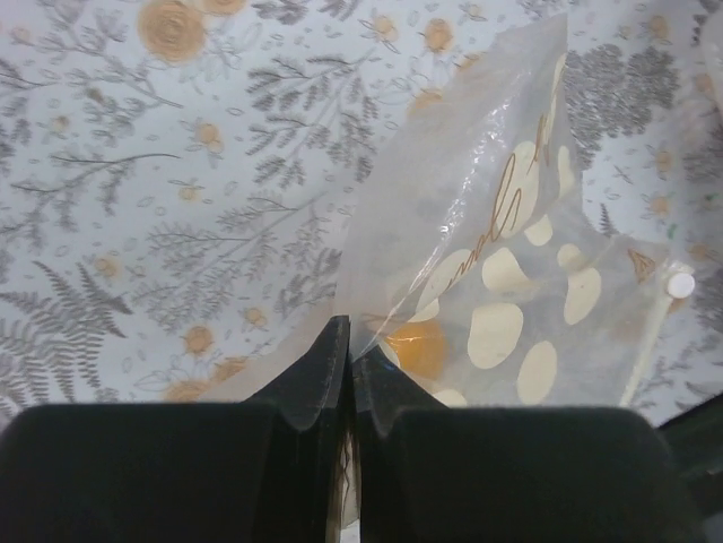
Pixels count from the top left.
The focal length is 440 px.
By what amount is point x=264, y=91 deeper than point x=34, y=441? (Unit: inches) No need to be exact.
10 inches
By what amount is point x=196, y=389 deeper than point x=268, y=52? (Unit: inches) No need to be exact.
2 inches
How far is point x=460, y=44 from me, looking through this camera? (Unit: inches) No need to be exact.
12 inches
Tell me the distance from the viewpoint to point x=96, y=208. (Unit: inches) No need to be exact.
12 inches
how far apart point x=268, y=52 and point x=96, y=208
(Unit: inches) No need to be exact.
6 inches
